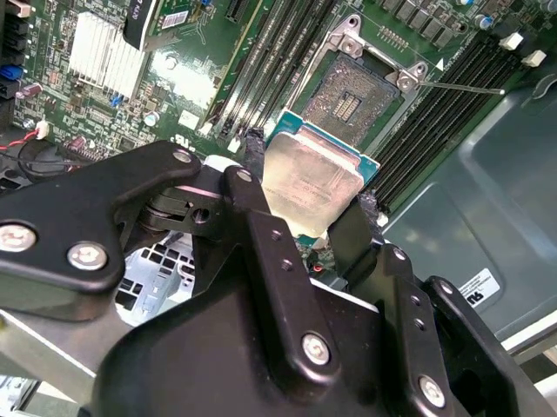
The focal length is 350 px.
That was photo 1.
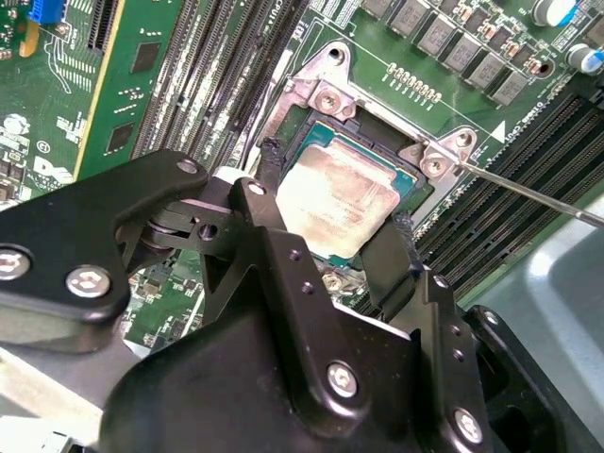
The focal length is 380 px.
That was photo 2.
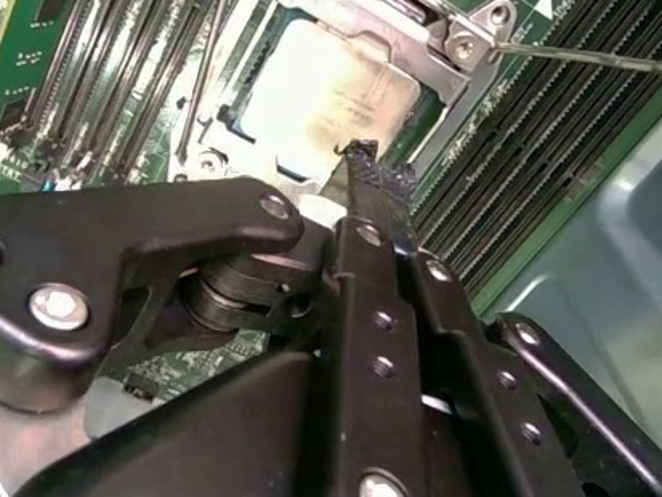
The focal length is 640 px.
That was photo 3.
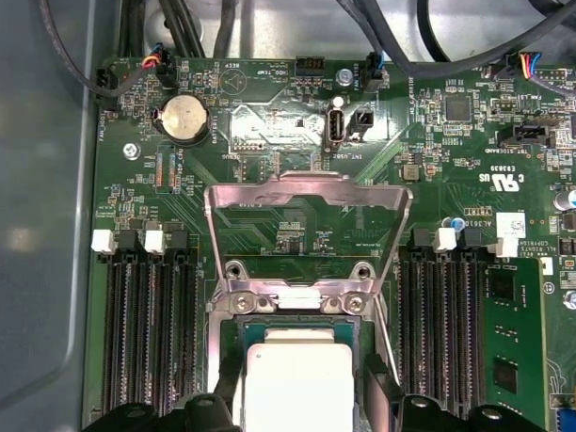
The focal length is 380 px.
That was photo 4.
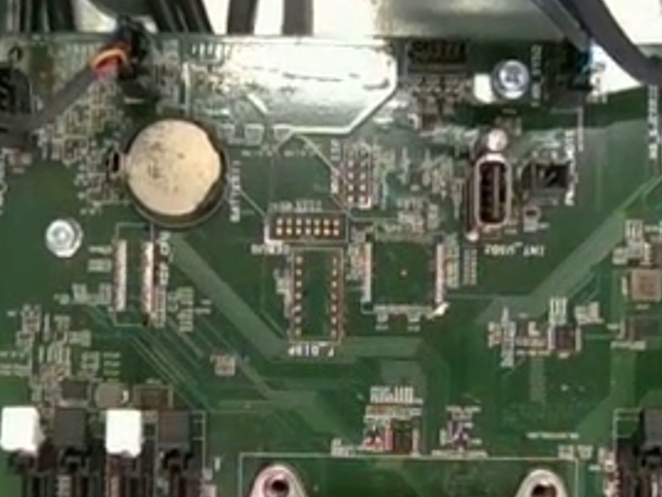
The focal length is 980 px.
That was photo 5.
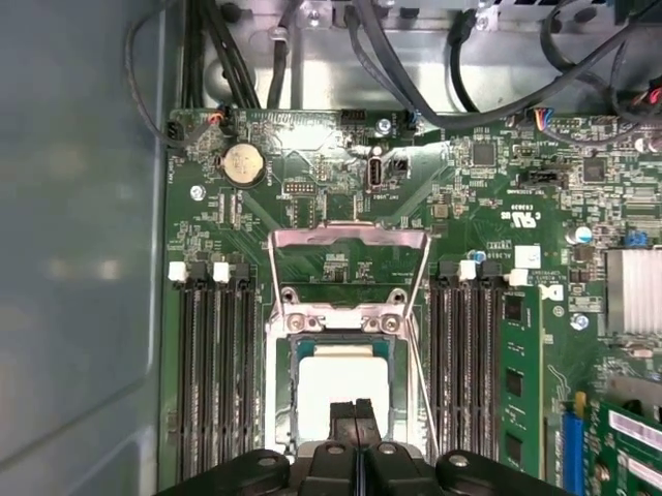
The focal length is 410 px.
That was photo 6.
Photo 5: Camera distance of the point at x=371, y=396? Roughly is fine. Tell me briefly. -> I'd estimate 0.21 m.
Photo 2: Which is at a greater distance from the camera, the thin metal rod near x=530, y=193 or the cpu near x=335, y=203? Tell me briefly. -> I'd go with the cpu.
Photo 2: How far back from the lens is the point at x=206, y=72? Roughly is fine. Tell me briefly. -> 0.13 m.
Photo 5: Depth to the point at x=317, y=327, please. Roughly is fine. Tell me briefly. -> That's 0.21 m.
